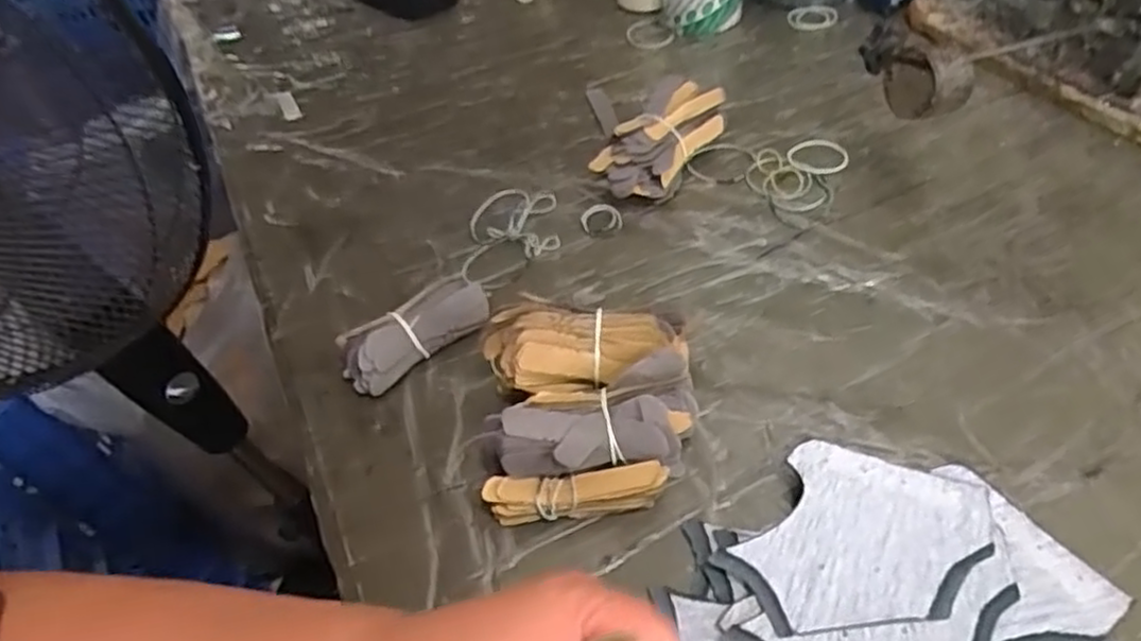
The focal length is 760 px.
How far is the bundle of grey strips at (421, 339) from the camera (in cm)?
50.7
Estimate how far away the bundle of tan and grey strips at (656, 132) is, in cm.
61.8
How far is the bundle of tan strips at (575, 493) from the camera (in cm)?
42.0
